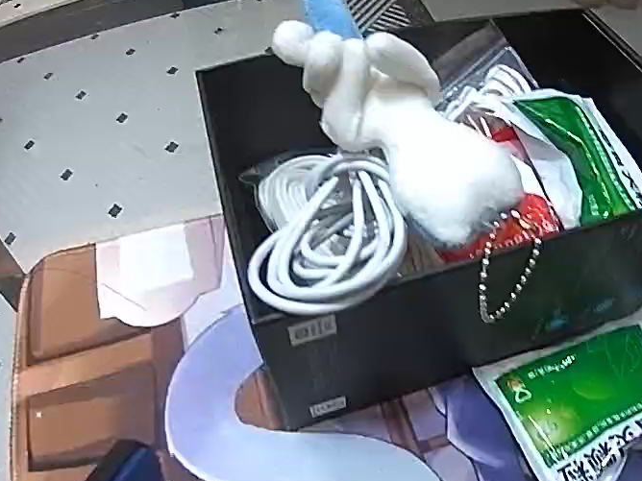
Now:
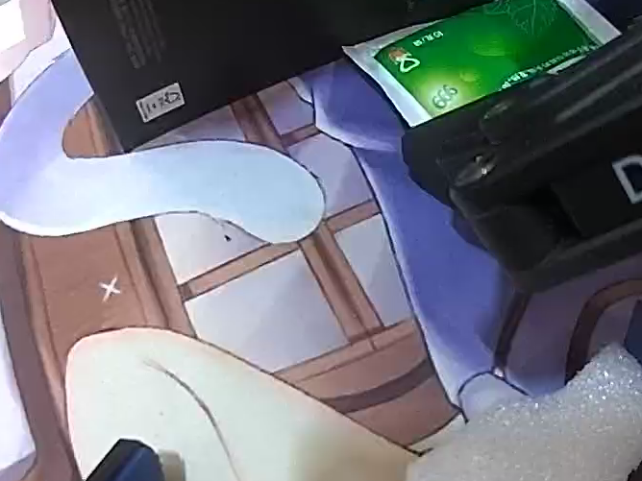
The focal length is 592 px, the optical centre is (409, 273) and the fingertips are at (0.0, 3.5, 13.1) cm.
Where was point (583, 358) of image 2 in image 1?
out of view
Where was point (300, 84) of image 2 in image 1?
[436, 395]
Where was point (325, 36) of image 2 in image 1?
[460, 361]
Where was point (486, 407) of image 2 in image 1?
out of view
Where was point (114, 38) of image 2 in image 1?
[303, 371]
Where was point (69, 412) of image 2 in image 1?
out of view
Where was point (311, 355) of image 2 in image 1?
out of view
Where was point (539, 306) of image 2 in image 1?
out of view
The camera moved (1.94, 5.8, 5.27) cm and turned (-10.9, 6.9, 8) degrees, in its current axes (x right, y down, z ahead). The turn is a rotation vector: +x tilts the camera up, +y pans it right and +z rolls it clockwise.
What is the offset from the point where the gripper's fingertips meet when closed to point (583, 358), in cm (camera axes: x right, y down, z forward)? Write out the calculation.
Same point in image 1: out of view, so can't triangulate
Estimated depth ≈ 13.5 cm
Right of the camera = (x − centre x) × depth / focal length = (583 − 409) × 13.5 / 592 = 4.0 cm
Down from the camera = (y − centre y) × depth / focal length = (358 − 273) × 13.5 / 592 = 1.9 cm
Offset = (right, down, depth) − fingertips = (4.0, 1.9, 13.5) − (0.0, 3.5, 13.1) = (4.0, -1.6, 0.4) cm
Would the fingertips close on that exact spot? maybe
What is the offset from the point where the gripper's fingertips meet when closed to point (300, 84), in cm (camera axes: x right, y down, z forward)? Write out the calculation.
Same point in image 1: (436, 395)
Lens distortion: small
Without the rotation = (436, 395) rotated by (10.9, -6.9, -8) degrees = (373, 281)
Disparity in y = 281 − 84 = 197 px
Pixels from centre = 281 − 273 = 8 px
Depth = (focal length × move down − pixels from centre × move ahead) / disparity = (592 × 5.8 − 8 × 5.27) / 197 = (3433.6 − 42.16) / 197 = 3391.44 / 197 = 17.2 cm
Right of the camera ≈ -3.3 cm
Down from the camera ≈ -5.8 cm
Offset = (right, down, depth) − fingertips = (-3.3, -5.8, 17.2) − (0.0, 3.5, 13.1) = (-3.3, -9.3, 4.1) cm
Would the fingertips close on that exact spot? no
